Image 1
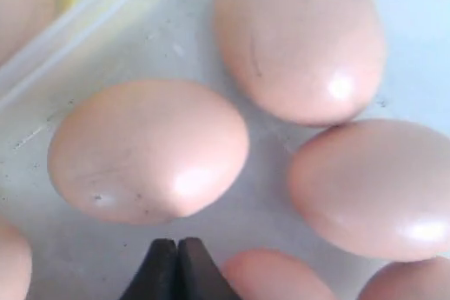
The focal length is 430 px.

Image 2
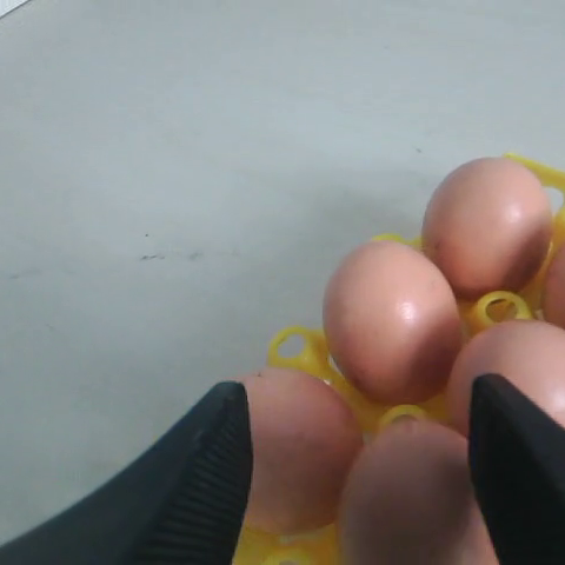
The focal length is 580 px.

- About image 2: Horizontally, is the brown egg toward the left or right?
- right
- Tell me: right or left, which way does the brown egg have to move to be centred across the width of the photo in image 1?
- right
